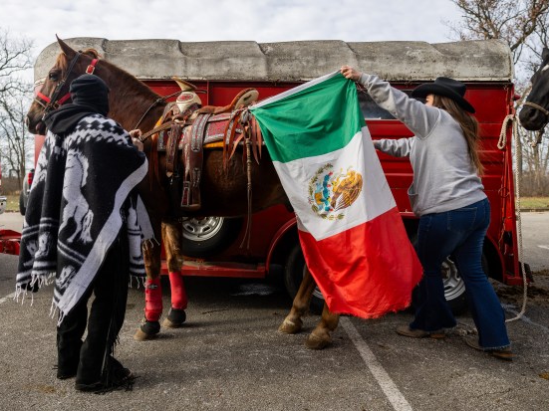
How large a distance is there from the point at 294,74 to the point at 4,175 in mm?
42575

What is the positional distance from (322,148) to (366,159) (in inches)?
12.2

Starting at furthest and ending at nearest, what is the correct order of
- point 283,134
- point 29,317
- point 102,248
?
point 29,317 → point 283,134 → point 102,248

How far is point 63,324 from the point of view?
8.44ft

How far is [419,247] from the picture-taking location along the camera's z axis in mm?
3208

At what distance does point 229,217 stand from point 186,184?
61cm

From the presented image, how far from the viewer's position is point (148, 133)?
10.1 feet

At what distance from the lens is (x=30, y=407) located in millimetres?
2357

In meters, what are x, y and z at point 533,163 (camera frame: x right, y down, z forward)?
(16.15, -2.61, 26.70)

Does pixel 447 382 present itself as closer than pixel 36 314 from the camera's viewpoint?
Yes

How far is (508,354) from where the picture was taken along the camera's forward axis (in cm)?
304

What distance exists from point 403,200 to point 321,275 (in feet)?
4.90

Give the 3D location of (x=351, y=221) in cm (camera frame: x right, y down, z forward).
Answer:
(50, 10, 276)

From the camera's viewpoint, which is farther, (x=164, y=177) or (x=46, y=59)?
(x=46, y=59)

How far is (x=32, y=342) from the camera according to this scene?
3285mm

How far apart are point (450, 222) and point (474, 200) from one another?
225mm

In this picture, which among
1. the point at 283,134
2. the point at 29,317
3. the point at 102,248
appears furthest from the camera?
the point at 29,317

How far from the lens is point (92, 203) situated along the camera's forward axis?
2.37m

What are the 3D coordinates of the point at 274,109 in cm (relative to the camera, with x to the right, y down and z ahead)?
(0, -69, 306)

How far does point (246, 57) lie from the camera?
4089mm

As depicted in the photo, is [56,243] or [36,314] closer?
[56,243]

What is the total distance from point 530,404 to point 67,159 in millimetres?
2998

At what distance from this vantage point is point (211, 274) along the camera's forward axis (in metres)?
3.95
